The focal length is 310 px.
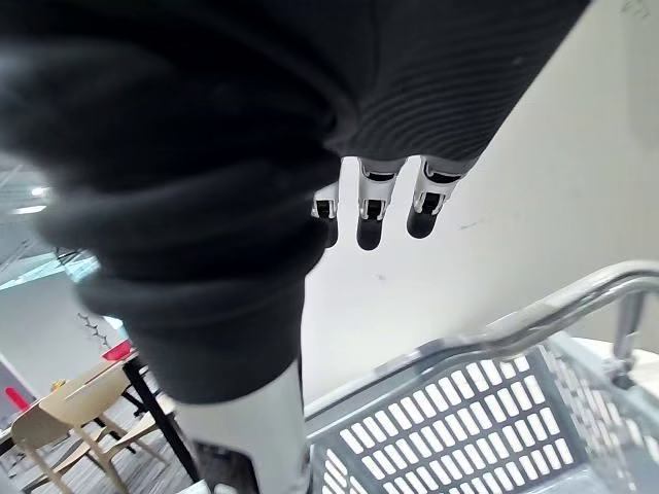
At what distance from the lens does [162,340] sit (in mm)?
65

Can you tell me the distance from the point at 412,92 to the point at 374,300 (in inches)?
20.45

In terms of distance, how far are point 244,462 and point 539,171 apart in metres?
0.52

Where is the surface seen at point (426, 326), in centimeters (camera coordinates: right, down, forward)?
(18.6, 11.9, 54.7)

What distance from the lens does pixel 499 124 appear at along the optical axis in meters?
0.08

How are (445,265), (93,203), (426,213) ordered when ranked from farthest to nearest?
(445,265) → (426,213) → (93,203)

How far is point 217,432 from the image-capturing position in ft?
0.26

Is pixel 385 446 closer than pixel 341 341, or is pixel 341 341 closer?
pixel 385 446

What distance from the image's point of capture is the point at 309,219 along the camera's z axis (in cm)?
6.9

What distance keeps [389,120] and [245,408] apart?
0.08 metres

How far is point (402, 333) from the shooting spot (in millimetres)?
564

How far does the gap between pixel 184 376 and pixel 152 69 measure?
61 millimetres

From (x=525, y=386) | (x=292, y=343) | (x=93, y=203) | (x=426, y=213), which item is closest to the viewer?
(x=93, y=203)

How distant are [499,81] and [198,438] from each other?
0.11m

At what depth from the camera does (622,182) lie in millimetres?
414

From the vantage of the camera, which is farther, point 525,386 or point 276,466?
point 525,386

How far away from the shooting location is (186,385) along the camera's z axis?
0.239 feet

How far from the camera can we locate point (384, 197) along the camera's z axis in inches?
6.68

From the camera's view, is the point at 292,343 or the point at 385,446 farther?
the point at 385,446

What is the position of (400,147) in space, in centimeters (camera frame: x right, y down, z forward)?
(2.1, -3.0, 8.5)

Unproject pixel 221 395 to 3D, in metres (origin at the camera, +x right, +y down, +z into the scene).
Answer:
(-0.024, 0.033, 0.075)

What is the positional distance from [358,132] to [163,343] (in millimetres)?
67

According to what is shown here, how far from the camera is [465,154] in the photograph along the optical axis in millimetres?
92
